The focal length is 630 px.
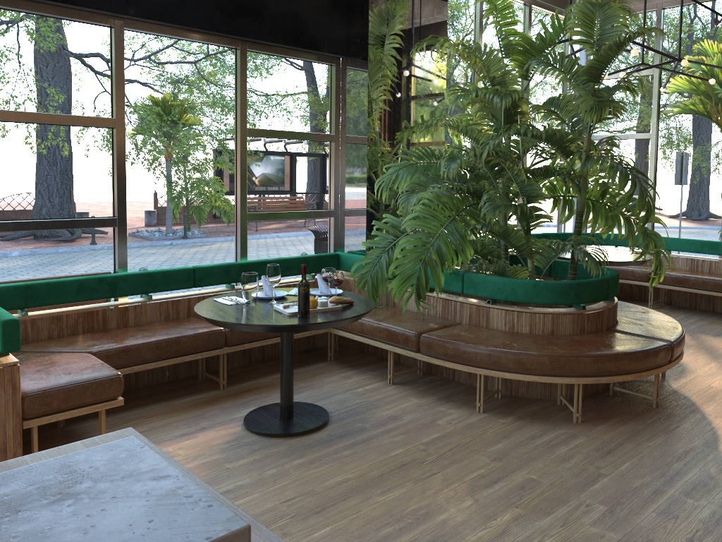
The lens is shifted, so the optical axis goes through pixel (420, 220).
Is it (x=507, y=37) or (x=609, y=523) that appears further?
(x=507, y=37)

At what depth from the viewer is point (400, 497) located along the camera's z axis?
3.05 meters

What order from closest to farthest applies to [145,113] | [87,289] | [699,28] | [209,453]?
1. [209,453]
2. [87,289]
3. [145,113]
4. [699,28]

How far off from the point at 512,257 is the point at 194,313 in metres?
2.82

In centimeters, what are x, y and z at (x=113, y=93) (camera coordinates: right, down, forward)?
(-216, -89, 440)

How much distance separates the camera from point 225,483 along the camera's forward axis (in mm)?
3165

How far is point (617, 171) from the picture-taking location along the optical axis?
4590 millimetres

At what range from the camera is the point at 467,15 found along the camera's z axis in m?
7.09

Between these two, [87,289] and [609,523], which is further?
[87,289]

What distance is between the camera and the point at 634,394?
4564 mm

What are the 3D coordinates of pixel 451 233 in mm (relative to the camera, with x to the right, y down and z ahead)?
(238, 101, 4825)

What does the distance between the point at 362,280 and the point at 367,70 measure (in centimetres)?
185

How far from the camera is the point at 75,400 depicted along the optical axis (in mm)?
3244

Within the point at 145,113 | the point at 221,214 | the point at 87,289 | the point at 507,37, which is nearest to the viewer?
the point at 87,289

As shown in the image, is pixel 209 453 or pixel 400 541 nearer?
pixel 400 541

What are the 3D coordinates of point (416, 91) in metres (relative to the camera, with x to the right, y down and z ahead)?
(-0.04, -1.23, 5.97)

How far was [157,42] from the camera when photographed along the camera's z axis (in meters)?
4.63

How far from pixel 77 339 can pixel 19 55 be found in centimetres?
186

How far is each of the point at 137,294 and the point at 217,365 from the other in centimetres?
89

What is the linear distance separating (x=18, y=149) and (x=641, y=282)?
6.47m

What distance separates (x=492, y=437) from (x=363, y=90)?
3.20 meters

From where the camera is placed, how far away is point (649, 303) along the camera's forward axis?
760 cm

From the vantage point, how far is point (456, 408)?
4.23 meters
